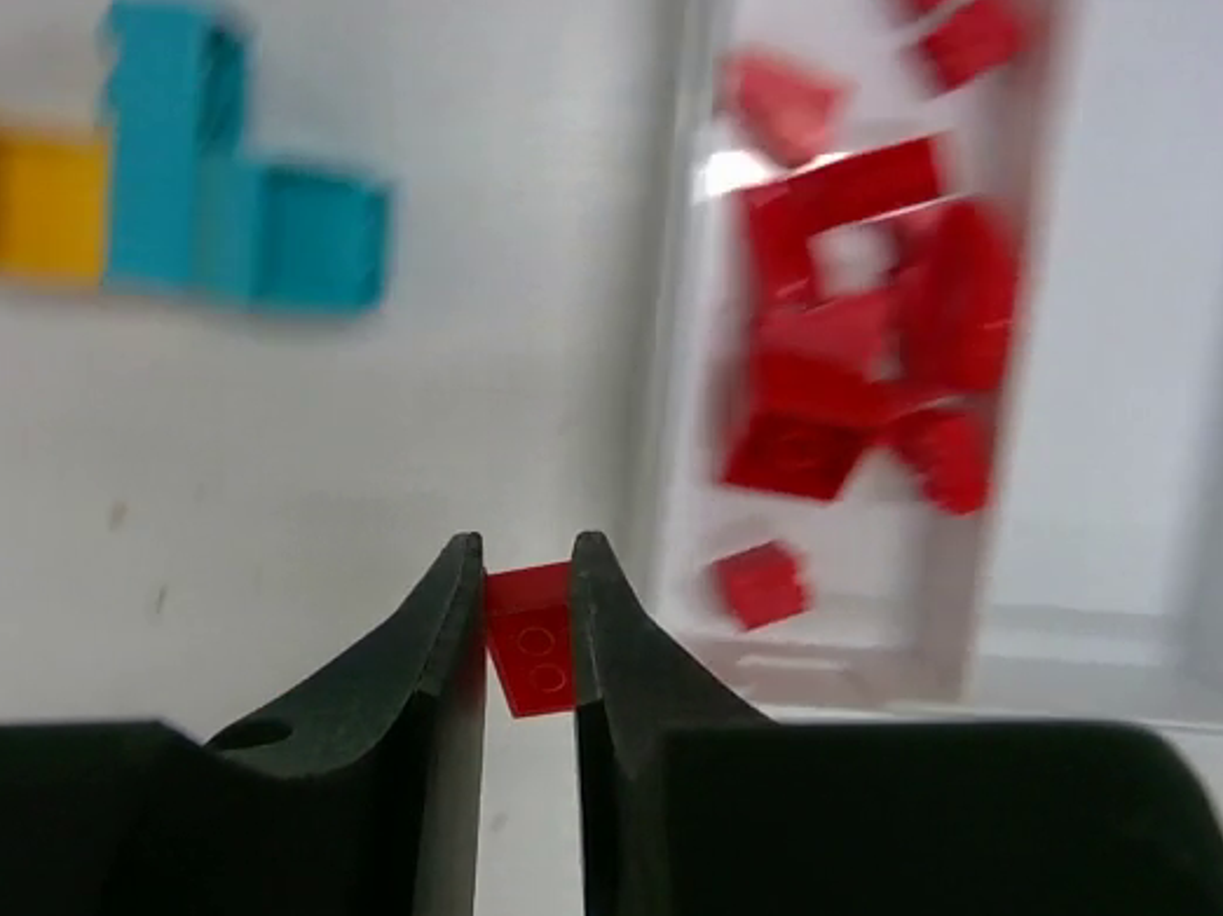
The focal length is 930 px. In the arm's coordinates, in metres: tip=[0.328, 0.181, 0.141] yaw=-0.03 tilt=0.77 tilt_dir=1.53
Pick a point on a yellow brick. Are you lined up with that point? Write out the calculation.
Yellow brick: at (43, 179)
Where the gripper would land, going straight down: (534, 552)
Gap right in the picture ≈ -0.104 m
Gap up in the picture ≈ 0.069 m
Picture right, in the arm's axes = (cos(yaw), sin(yaw)) = (cos(-0.03), sin(-0.03)) = (1.000, -0.030)
Picture up, in the arm's axes = (-sin(yaw), cos(yaw)) = (0.030, 1.000)
Move = gap right × picture right + gap up × picture up = -0.104 × (1.000, -0.030) + 0.069 × (0.030, 1.000) = (-0.102, 0.072) m
Target = tip + move = (0.328, 0.181) + (-0.102, 0.072) = (0.226, 0.253) m
Distance to move = √((-0.102)² + 0.072²) = 0.125 m
Lined up (within 0.02 m)? 0.125 ≥ 0.02, so no
